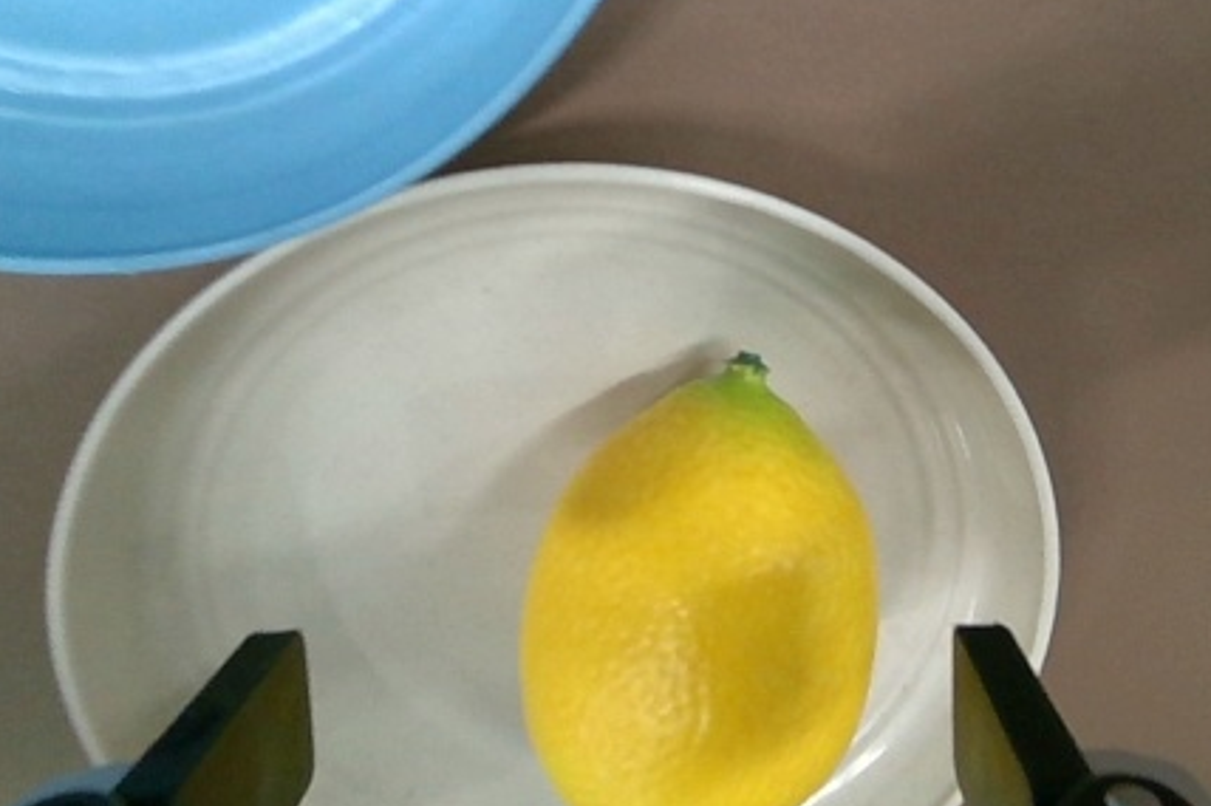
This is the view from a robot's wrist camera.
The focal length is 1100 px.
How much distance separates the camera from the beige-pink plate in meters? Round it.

about 0.20 m

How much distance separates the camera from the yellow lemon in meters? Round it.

about 0.19 m

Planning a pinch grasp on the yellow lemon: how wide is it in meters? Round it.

about 0.07 m

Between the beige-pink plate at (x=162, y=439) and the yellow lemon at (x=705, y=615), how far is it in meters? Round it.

about 0.11 m

